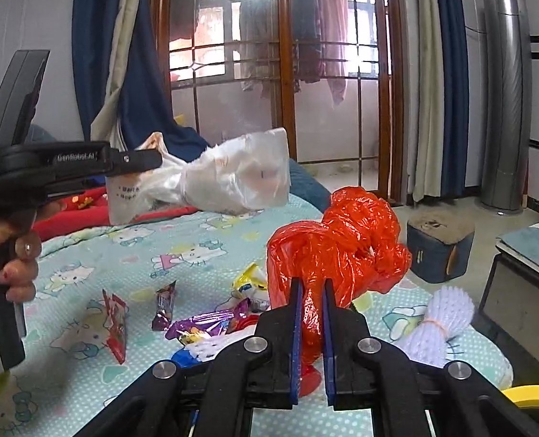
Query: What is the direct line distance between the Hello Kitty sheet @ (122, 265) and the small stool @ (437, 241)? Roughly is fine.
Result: Close to 114 cm.
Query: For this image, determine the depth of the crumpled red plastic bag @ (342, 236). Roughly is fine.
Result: 16 cm from the camera.
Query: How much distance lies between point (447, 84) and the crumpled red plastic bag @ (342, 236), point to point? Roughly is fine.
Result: approx 205 cm
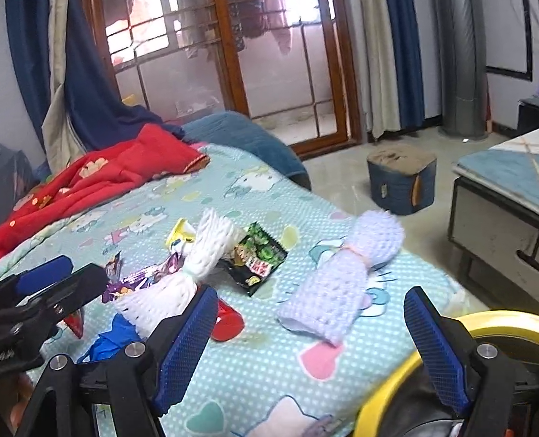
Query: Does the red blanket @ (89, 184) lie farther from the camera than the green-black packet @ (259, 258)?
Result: Yep.
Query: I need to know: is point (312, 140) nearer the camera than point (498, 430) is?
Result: Nope.
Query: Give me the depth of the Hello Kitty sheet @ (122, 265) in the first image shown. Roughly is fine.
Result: Close to 45 cm.
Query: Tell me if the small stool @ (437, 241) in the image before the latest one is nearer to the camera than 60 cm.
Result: Nope.
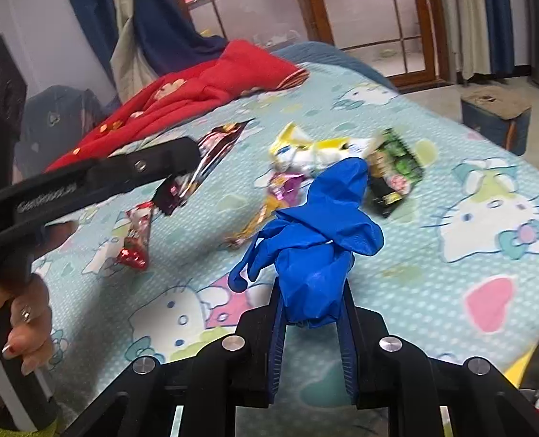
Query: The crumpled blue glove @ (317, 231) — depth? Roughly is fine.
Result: 12 cm or so.
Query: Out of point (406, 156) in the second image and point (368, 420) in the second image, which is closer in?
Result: point (368, 420) in the second image
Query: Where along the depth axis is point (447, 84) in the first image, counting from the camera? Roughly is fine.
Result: I'd say 158 cm.
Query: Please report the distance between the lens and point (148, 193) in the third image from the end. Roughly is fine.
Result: Around 23 cm.
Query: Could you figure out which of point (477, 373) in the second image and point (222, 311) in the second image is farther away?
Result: Point (222, 311) in the second image, I'd say.
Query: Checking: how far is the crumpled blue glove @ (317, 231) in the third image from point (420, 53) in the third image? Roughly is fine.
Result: Just about 220 cm.
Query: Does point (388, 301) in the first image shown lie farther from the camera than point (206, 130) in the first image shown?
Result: Nope.
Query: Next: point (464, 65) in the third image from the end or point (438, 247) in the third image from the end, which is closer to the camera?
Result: Point (438, 247) in the third image from the end, by the look of it.
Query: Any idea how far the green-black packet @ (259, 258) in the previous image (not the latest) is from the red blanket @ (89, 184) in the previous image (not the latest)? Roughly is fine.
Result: My estimate is 53 cm.
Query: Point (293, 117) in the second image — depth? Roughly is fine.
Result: 205 cm, roughly.
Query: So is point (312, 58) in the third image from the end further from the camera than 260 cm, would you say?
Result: Nope.
